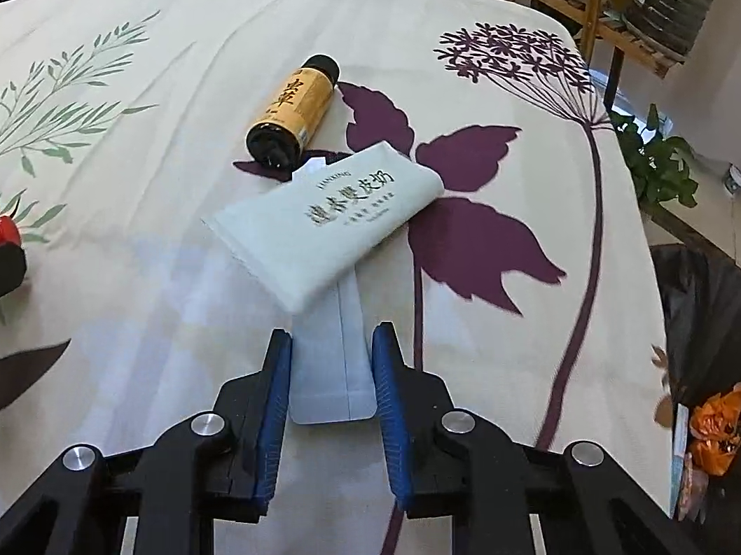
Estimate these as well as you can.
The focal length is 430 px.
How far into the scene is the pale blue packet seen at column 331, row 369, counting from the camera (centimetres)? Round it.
11
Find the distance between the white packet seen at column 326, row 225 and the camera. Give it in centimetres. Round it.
14
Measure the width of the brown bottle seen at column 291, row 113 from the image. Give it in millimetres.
23
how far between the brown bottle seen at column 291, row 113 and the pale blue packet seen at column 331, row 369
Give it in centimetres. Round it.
11
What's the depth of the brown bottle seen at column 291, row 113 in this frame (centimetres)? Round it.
17
